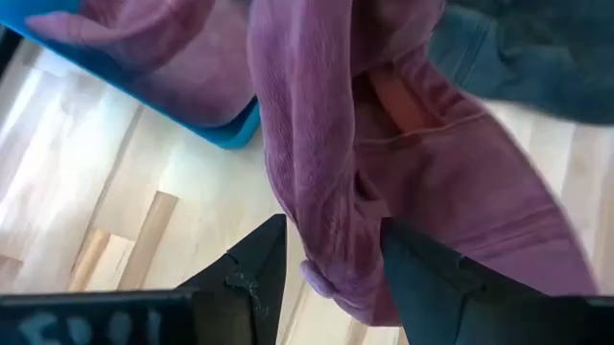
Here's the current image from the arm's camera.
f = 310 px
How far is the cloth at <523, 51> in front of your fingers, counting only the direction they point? Close to 26.1 cm.
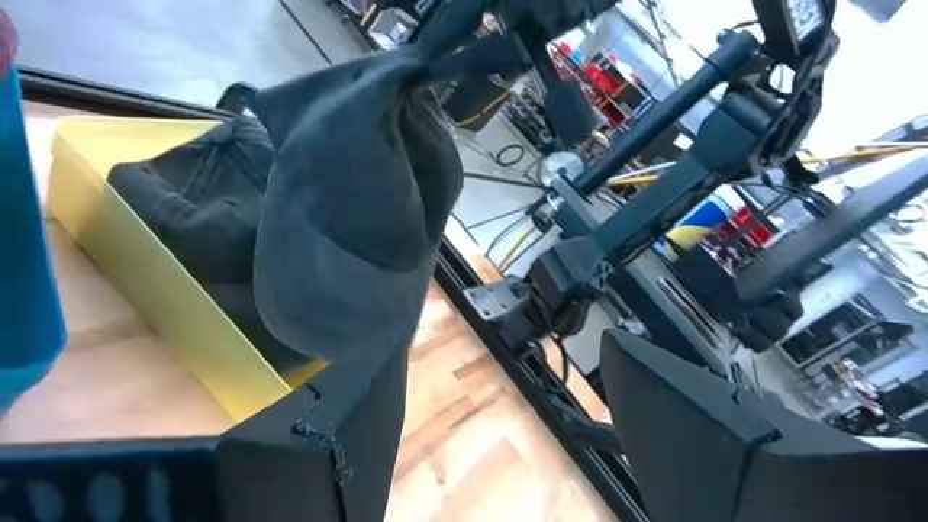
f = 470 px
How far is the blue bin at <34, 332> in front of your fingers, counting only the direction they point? Close to 11.7 cm.
